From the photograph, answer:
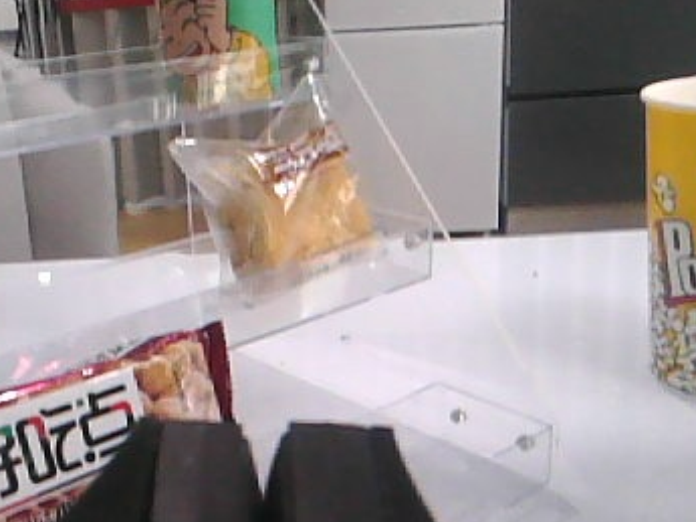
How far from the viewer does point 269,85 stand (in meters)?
0.543

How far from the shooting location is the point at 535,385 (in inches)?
25.28

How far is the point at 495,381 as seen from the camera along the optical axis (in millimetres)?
651

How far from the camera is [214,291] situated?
0.444 metres

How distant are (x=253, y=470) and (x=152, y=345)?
0.289 meters

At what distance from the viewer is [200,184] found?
505mm

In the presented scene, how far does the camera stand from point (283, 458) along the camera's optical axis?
10.4 centimetres

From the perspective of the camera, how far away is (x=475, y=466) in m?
0.546

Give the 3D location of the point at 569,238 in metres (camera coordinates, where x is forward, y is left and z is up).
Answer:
(0.932, -0.203, 0.020)

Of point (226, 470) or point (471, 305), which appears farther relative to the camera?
point (471, 305)

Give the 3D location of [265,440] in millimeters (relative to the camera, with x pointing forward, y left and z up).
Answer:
(581, 49, -106)

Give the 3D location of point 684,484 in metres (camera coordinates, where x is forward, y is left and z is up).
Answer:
(0.524, -0.171, -0.115)

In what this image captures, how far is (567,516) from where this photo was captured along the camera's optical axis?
498 millimetres

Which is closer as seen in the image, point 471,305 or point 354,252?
point 354,252

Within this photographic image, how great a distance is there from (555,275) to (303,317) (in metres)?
0.403

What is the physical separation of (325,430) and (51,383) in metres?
0.271

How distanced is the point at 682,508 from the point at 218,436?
1.456 ft

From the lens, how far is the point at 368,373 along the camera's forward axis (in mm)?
667

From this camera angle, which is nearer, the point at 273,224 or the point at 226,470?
the point at 226,470

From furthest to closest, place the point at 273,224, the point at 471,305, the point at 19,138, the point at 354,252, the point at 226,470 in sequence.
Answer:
the point at 471,305 → the point at 354,252 → the point at 273,224 → the point at 19,138 → the point at 226,470

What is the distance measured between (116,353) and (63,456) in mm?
52

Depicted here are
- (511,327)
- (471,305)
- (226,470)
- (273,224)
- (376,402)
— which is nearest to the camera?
(226,470)

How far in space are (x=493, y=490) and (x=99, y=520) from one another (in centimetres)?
45.2
